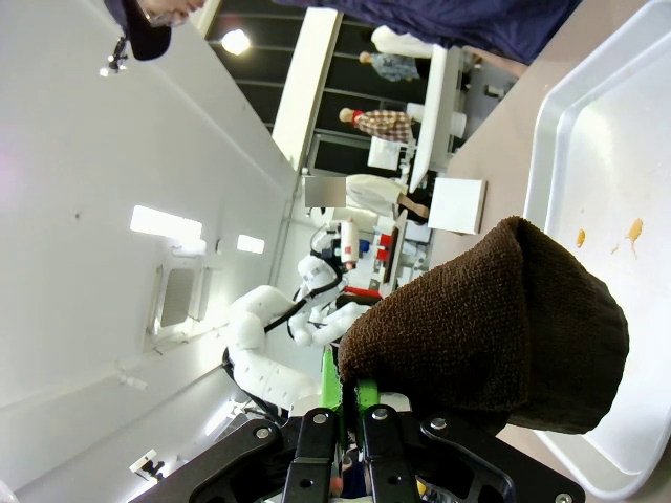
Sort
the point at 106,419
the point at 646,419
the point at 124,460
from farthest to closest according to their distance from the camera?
the point at 124,460 > the point at 106,419 > the point at 646,419

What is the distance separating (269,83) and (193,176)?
2807mm

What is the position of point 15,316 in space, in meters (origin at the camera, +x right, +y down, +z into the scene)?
(-1.566, 0.282, 1.391)

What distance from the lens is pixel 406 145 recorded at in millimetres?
4571

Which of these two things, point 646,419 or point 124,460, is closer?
point 646,419

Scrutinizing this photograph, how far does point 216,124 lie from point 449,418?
3.49 m

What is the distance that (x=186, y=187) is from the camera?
9.611 feet

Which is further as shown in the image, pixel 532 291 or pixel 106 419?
pixel 106 419

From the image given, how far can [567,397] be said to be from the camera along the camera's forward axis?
0.392 ft

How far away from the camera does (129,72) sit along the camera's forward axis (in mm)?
1885

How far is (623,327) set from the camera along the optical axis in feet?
0.40

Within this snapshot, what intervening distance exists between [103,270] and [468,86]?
12.446 feet

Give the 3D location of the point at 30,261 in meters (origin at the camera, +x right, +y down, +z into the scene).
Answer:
(-1.512, 0.011, 1.480)

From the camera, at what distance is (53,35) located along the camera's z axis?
4.037ft

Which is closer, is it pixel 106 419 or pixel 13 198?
pixel 13 198

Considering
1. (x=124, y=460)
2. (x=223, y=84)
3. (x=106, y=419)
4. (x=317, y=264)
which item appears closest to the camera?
(x=317, y=264)

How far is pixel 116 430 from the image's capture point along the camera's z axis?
2.35 meters

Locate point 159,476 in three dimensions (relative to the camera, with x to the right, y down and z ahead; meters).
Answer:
(-0.360, 0.444, 0.641)

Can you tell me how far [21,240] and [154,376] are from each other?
1823 millimetres

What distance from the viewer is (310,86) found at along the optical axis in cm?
515.5

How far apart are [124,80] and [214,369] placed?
3.33 meters

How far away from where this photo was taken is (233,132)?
3543mm

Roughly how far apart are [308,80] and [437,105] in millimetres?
3833
